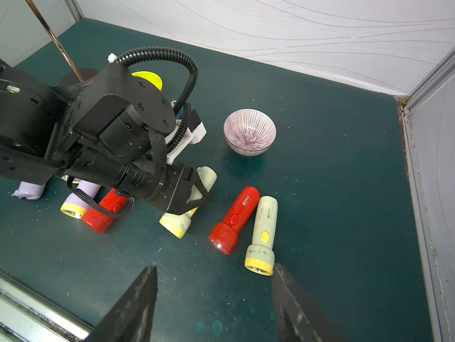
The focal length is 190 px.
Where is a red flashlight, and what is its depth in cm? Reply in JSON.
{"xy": [224, 234], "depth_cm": 31.9}
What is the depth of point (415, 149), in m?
0.47
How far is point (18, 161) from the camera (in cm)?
15.3
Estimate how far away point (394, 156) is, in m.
0.45
